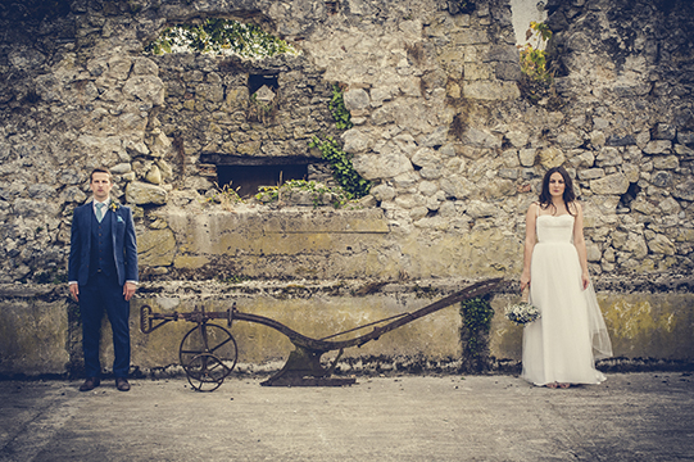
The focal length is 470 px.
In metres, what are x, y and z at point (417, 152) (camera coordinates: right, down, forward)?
(0.72, -0.81, 4.82)

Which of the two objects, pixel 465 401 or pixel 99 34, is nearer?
pixel 465 401

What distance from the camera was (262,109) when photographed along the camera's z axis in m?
5.31

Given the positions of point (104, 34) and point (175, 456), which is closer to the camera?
point (175, 456)

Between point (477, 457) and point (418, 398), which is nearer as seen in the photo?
point (477, 457)

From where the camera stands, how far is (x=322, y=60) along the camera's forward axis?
4.83m

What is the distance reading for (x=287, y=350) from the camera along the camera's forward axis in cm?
453

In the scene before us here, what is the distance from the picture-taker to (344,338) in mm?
4507

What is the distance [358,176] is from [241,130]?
1.49 m

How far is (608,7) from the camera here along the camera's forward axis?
16.0ft

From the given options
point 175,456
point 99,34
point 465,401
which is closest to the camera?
point 175,456

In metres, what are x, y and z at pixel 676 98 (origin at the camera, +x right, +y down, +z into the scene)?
(3.42, -1.38, 4.89)

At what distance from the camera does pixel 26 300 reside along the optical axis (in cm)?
438

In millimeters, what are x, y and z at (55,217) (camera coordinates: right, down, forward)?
(-2874, -134, 4631)

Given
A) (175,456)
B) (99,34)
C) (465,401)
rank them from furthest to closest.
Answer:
(99,34), (465,401), (175,456)

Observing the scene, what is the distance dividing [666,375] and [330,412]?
3.27 meters

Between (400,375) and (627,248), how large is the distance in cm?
272

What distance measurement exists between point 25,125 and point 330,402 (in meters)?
3.95

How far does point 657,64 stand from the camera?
489 centimetres

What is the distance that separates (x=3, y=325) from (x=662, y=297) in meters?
6.29

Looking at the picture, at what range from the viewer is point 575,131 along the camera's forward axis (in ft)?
16.1

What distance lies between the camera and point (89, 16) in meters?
4.61

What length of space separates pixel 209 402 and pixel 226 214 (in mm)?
1759
